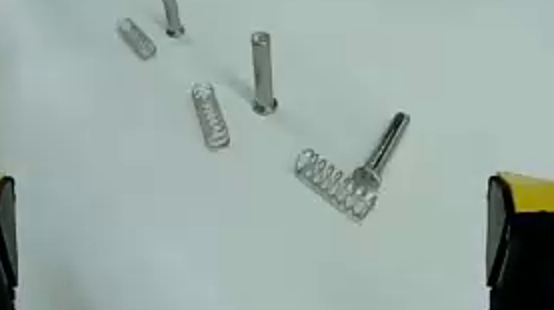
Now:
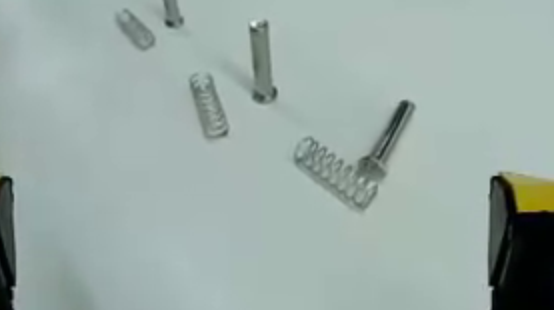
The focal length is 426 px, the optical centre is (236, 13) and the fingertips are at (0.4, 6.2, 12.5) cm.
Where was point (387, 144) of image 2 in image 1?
[382, 154]
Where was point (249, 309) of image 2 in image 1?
out of view
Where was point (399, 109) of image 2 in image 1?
[394, 120]
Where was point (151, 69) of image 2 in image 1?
[152, 78]
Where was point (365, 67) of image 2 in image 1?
[362, 78]
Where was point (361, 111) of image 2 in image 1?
[357, 122]
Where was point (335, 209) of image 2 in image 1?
[333, 219]
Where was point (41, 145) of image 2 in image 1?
[42, 151]
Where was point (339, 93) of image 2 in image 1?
[336, 103]
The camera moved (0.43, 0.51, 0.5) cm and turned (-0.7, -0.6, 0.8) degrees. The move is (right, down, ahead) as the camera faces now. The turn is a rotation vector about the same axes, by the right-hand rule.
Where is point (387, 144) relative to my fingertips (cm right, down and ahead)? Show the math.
Match in image 1: (382, 154)
Lens distortion: too large to triangulate
Estimated depth ≈ 22.9 cm
Right of the camera ≈ 8.8 cm
Down from the camera ≈ 7.6 cm
From the fingertips = (right, down, depth) − fingertips = (8.8, 7.6, 22.9) − (0.4, 6.2, 12.5) = (8.4, 1.4, 10.4) cm
Would the fingertips close on that exact spot? no
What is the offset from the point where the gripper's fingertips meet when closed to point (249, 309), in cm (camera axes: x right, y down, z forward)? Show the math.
Match in image 1: out of view, so can't triangulate
Estimated depth ≈ 15.5 cm
Right of the camera ≈ 0.6 cm
Down from the camera ≈ 13.1 cm
From the fingertips = (right, down, depth) − fingertips = (0.6, 13.1, 15.5) − (0.4, 6.2, 12.5) = (0.2, 6.9, 3.0) cm
Would the fingertips close on that exact spot? no
